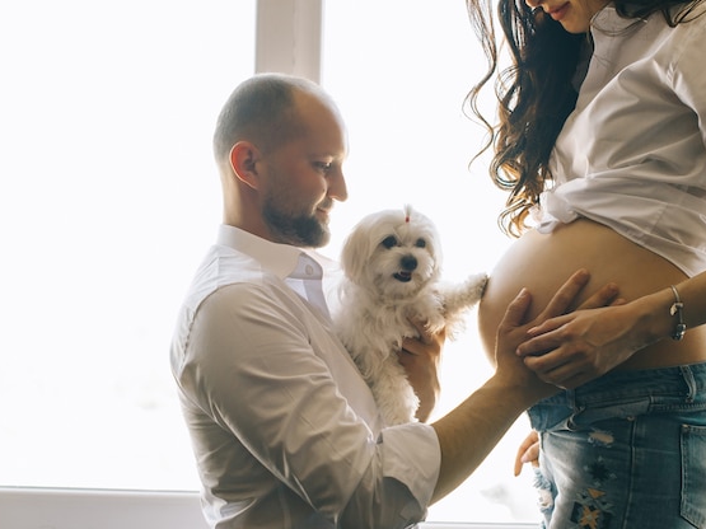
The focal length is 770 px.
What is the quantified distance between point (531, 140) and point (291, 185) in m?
0.45

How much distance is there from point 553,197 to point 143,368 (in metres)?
1.23

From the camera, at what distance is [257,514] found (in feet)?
3.92

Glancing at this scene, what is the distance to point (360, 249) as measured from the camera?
149cm

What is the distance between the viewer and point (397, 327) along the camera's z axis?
1.50 m

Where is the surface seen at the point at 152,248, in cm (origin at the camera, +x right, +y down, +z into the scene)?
(-53, -4, 203)

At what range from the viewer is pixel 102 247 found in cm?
203

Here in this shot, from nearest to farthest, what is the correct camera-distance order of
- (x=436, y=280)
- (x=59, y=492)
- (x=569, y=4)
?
1. (x=569, y=4)
2. (x=436, y=280)
3. (x=59, y=492)

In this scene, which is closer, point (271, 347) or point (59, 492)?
point (271, 347)

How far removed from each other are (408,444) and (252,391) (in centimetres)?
24

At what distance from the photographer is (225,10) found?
2.00 metres

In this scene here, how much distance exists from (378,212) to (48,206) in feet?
3.25

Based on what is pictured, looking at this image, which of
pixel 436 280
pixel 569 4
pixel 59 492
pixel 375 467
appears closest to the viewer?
pixel 375 467

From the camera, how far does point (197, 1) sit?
6.58ft

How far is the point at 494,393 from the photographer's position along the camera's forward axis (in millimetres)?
1187

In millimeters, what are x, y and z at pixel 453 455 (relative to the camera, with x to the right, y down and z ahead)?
(149, 284, 1143)

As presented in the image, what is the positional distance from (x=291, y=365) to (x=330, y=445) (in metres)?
0.13

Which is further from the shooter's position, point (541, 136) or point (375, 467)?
point (541, 136)

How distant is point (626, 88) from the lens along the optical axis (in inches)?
45.9

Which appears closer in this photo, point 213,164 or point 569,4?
point 569,4

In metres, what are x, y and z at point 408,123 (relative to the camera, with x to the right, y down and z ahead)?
(0.14, -0.36, 2.00)

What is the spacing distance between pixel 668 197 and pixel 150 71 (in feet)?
4.53

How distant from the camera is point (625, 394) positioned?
1.13 m
